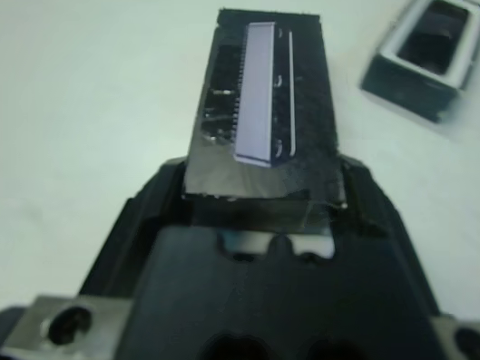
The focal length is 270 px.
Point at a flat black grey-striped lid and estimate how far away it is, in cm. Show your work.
Location: (265, 101)
Edge pixels: (199, 102), (333, 111)
Apparent span = √((333 − 199)² + (111 − 102)²) = 134 px
True span ≈ 5.2 cm
Distance = focal length × true span ÷ apparent span = 270 × 5.2 ÷ 134 = 10.5 cm
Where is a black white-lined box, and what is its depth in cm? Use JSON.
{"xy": [426, 48], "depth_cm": 15.0}
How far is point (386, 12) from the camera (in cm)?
20.4
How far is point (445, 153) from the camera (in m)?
0.142
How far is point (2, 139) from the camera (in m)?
0.129
